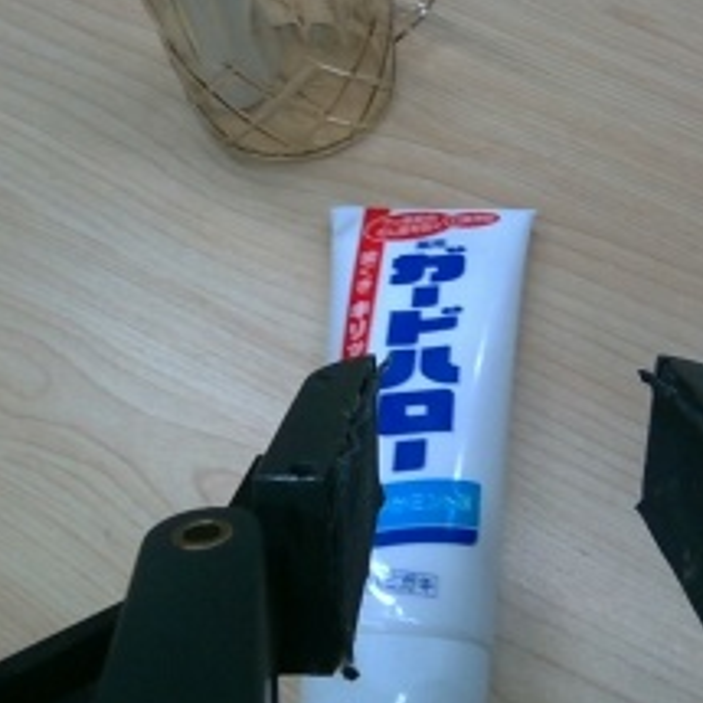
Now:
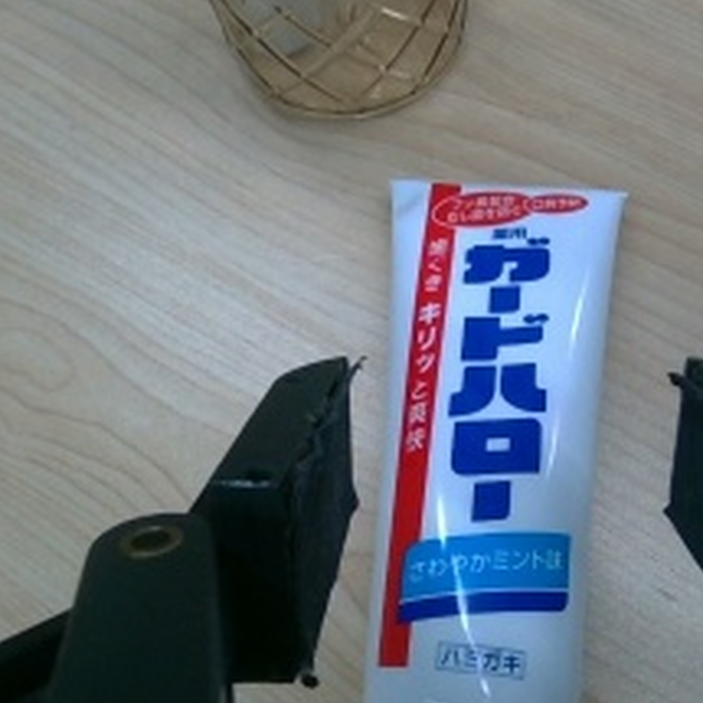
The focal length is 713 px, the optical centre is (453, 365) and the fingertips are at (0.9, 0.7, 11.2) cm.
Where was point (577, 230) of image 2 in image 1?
[490, 240]
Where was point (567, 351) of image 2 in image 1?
[479, 336]
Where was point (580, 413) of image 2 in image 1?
[490, 386]
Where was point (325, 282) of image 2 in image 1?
[274, 297]
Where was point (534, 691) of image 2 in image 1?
[446, 607]
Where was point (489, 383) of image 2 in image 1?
[410, 362]
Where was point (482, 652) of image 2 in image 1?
[399, 576]
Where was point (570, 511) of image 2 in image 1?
[481, 465]
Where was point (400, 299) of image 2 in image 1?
[336, 301]
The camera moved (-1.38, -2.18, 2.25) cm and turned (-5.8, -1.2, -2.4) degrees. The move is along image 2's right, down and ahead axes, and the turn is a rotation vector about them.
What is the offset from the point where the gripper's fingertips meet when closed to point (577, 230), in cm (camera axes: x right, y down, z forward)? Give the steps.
Same point in image 1: (490, 240)
Lens distortion: small
Without the rotation = (490, 240) rotated by (5.8, 1.2, 2.4) degrees = (513, 166)
Disparity in x = 513 - 577 = -64 px
Pixels from centre = 513 - 453 = 60 px
Depth = (focal length * move right - pixels from centre * move ahead) / disparity = (713 * (-1.38) - 60 * 2.25) / (-64) = (-983.94 - 135) / (-64) = -1118.94 / (-64) = 17.5 cm
Right of the camera = (x - centre x) * depth / focal length = (577 - 453) * 17.5 / 713 = 3.0 cm
Down from the camera = (y - centre y) * depth / focal length = (230 - 365) * 17.5 / 713 = -3.3 cm
From the fingertips = (right, down, depth) - fingertips = (3.0, -3.3, 17.5) - (0.9, 0.7, 11.2) = (2.1, -4.0, 6.3) cm
Would closing now pinch that exact spot? no
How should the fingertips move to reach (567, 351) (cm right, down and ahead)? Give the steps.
Same point in image 1: (479, 336)
Lens distortion: small
Without the rotation = (479, 336) rotated by (5.8, 1.2, 2.4) degrees = (497, 265)
Disparity in y = 265 - 351 = -86 px
Pixels from centre = 265 - 365 = -100 px
Depth = (focal length * move down - pixels from centre * move ahead) / disparity = (713 * (-2.18) - (-100) * 2.25) / (-86) = (-1554.34 - (-225)) / (-86) = -1329.34 / (-86) = 15.5 cm
Right of the camera = (x - centre x) * depth / focal length = (567 - 453) * 15.5 / 713 = 2.5 cm
Down from the camera = (y - centre y) * depth / focal length = (351 - 365) * 15.5 / 713 = -0.3 cm
From the fingertips = (right, down, depth) - fingertips = (2.5, -0.3, 15.5) - (0.9, 0.7, 11.2) = (1.6, -1.0, 4.3) cm
Would closing now pinch that exact spot? no
